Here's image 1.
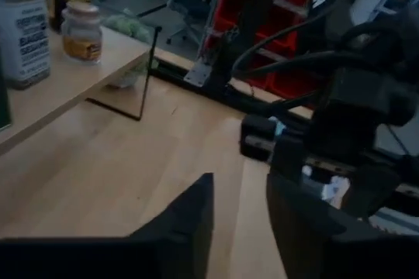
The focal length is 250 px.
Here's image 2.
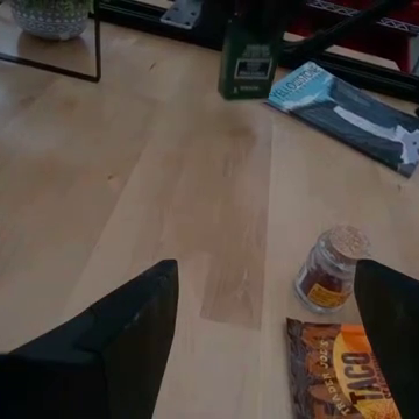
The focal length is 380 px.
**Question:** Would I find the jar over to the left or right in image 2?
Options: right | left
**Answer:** right

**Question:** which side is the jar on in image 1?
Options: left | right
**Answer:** left

